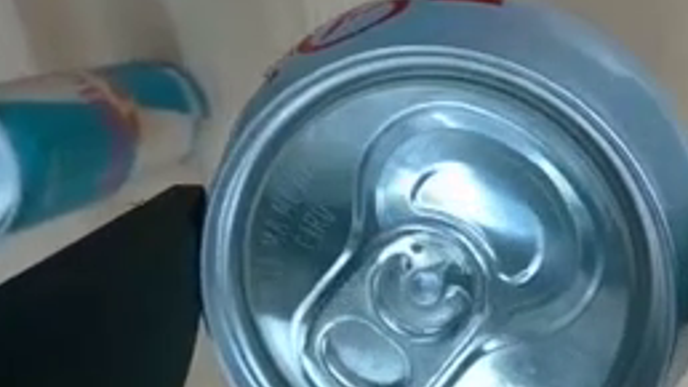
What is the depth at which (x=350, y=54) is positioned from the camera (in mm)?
96

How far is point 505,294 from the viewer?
98 mm

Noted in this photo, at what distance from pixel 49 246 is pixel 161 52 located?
116mm

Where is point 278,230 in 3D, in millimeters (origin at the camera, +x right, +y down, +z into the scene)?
(-7, 4, 103)

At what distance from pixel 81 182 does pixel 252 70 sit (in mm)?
105

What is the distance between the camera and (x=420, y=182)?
3.86 inches

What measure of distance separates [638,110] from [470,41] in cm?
2.0

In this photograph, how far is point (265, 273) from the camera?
104mm

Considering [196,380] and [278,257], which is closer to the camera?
[278,257]

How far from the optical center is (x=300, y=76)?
0.098 meters

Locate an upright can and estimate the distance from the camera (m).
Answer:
[454,286], 0.099 m

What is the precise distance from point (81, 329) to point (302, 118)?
3.5 centimetres

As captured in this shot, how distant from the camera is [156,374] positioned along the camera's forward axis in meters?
0.093

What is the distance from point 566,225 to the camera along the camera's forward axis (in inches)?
3.74

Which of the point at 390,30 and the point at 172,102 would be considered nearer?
the point at 390,30

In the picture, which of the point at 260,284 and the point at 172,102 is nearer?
the point at 260,284

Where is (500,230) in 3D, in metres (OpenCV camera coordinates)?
(0.017, 0.004, 0.097)

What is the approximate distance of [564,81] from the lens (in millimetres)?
91
